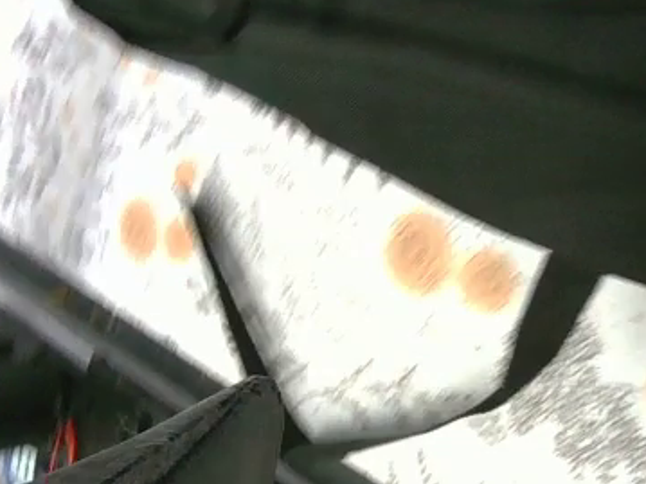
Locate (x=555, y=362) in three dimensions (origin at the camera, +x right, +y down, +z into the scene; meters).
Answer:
(0.097, 0.051, 0.315)

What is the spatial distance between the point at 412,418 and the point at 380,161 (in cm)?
12.3

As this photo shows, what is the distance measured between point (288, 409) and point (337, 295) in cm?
7.0

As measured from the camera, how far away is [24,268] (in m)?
0.61

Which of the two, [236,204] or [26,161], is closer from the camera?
[236,204]

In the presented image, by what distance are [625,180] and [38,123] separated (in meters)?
0.44

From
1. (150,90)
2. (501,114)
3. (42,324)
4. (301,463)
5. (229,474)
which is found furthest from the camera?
(42,324)

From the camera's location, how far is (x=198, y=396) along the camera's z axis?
474mm

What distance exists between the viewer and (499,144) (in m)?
0.33

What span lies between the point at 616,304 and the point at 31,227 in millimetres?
440

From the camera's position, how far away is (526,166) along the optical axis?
0.32 meters

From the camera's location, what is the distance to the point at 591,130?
11.62 inches

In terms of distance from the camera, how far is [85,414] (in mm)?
540

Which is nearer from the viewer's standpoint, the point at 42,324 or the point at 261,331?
the point at 261,331

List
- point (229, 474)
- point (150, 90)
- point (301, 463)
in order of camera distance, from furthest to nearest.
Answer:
point (150, 90) > point (301, 463) > point (229, 474)

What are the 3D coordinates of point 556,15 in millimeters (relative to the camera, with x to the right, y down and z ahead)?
(92, -90, 301)

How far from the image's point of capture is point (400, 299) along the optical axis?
37.2cm

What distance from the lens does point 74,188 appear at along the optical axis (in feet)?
1.85

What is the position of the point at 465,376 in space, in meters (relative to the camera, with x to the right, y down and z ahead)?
(0.064, 0.061, 0.346)

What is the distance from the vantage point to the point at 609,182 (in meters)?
0.29

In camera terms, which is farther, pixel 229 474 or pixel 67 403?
pixel 67 403

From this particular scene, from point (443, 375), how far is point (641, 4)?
0.18 metres

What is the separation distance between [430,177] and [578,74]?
0.09m
